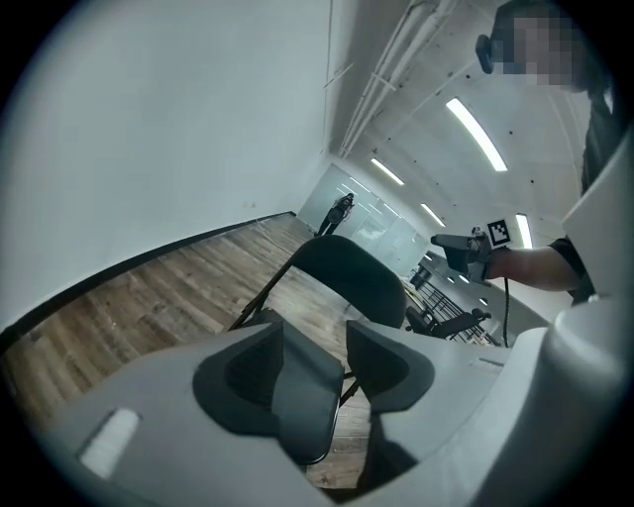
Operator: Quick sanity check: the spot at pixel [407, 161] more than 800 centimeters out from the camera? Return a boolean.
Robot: false
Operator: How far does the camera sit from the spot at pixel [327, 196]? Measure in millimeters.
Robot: 4732 millimeters
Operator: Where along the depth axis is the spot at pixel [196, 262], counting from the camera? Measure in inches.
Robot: 36.3 inches
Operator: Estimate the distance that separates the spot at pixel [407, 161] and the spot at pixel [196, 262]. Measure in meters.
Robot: 5.152 meters
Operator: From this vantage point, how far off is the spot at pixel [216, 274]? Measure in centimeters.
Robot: 97.4 centimeters
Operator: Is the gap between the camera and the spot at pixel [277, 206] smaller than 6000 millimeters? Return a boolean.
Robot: true
